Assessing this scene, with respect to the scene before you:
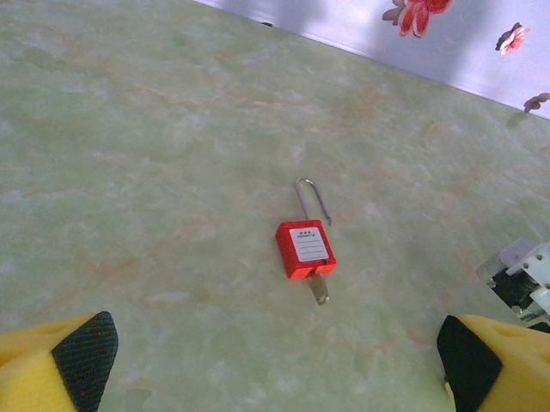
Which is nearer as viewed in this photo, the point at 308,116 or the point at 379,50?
the point at 308,116

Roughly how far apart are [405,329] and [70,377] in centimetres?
27.2

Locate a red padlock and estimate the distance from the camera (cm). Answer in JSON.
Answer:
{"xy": [305, 249], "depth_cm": 27.8}

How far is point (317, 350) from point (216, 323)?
0.259 feet

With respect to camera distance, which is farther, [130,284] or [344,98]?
[344,98]

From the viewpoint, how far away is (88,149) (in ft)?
0.97

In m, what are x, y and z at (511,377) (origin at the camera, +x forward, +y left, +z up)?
(0.066, -0.047, -0.034)

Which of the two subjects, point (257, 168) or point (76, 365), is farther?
point (257, 168)

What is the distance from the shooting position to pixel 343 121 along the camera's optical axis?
16.78 inches

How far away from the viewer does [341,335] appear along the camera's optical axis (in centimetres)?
26.7

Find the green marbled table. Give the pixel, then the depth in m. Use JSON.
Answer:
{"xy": [155, 172], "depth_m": 0.303}

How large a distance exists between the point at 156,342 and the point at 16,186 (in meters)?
0.16

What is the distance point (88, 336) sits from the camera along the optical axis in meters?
0.08

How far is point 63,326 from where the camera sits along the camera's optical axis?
0.08 m

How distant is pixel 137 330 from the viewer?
22.7 cm

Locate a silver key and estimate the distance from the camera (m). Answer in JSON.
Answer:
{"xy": [318, 287], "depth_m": 0.274}

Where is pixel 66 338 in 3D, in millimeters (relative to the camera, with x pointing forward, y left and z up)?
(73, 46, -29)

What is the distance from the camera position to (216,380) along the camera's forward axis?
224 millimetres

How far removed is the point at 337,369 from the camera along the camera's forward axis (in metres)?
0.25

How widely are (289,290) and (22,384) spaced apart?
0.739ft
